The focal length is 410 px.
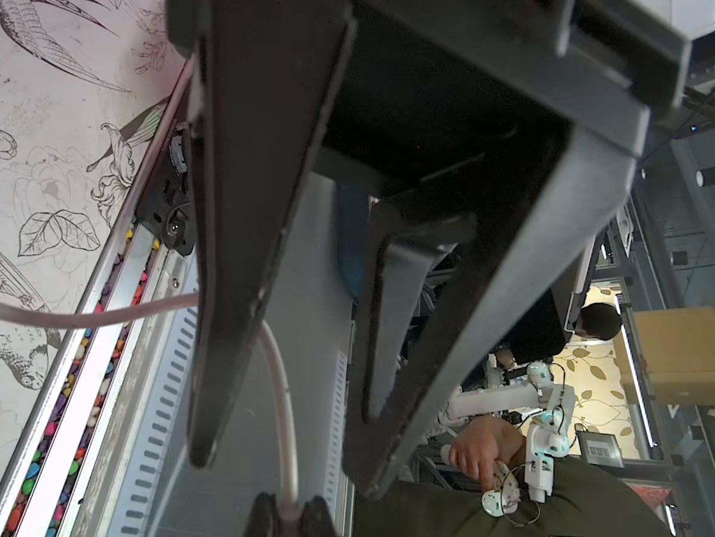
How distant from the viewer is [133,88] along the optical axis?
1.217 ft

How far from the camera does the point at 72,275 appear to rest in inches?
11.27

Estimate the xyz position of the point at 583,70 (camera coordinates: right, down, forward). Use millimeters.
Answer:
(38, -32, 79)

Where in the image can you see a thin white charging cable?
[282,397]

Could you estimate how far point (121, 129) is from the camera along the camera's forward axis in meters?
0.350

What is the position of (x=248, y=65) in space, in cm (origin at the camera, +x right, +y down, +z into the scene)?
(-1.7, -2.9, 6.1)

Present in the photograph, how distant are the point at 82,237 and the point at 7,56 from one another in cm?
12.9

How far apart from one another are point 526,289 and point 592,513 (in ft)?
3.072

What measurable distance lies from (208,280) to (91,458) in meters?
0.305

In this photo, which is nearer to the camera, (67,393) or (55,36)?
(67,393)

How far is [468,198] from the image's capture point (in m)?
0.099

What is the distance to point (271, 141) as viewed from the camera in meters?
0.065

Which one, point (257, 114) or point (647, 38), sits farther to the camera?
point (647, 38)

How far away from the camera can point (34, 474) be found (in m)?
0.242

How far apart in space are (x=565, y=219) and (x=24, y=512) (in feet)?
1.103

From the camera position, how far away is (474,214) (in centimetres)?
9.5

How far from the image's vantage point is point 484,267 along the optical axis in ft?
0.287

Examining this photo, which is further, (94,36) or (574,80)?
(94,36)
